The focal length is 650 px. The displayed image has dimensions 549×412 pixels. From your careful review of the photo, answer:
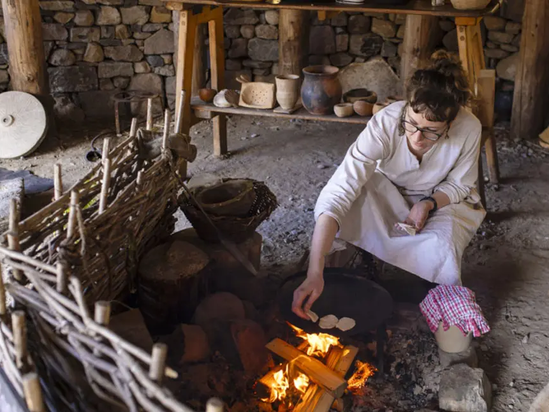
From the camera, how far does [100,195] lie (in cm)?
254

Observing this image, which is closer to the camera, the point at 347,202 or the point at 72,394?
the point at 72,394

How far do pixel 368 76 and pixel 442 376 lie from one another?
14.8 feet

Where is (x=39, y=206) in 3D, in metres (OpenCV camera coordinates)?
(-1.61, 0.00, 4.58)

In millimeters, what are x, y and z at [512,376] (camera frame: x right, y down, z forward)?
(1094, 783, 2954)

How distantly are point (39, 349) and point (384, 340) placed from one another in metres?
1.56

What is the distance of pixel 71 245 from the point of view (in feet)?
7.56

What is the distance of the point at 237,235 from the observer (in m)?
3.21

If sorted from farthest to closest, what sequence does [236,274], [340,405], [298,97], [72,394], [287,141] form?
[287,141] → [298,97] → [236,274] → [340,405] → [72,394]

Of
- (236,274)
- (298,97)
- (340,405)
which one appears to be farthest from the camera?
(298,97)

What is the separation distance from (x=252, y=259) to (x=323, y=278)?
391 mm

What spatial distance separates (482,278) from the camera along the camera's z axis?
3.77 m

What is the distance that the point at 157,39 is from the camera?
21.8 feet

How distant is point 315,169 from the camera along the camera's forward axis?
542cm

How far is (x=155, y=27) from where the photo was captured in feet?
21.7

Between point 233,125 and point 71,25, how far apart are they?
5.99 ft

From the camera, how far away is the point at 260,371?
2808mm

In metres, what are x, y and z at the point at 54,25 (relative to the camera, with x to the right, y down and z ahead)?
(-2.11, -1.74, 6.40)

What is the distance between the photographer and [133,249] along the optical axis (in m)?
2.77

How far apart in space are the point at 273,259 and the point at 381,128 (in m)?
1.17

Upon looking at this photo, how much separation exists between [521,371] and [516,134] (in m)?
3.57

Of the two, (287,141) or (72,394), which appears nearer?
(72,394)
